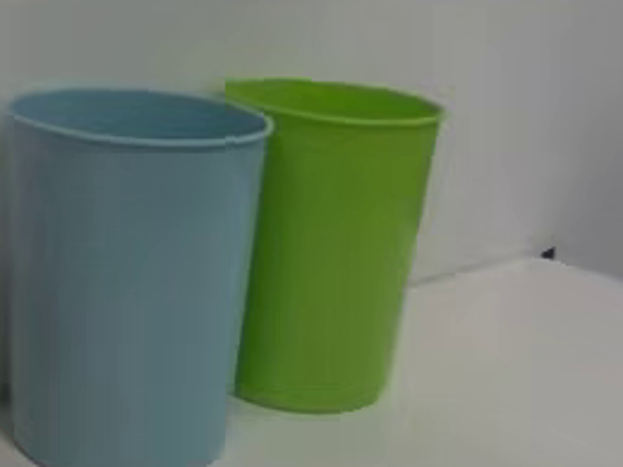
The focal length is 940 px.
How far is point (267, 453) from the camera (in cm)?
64.2
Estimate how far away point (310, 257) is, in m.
0.653
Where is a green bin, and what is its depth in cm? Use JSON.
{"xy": [329, 240], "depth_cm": 64.8}
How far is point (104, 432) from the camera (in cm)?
57.8
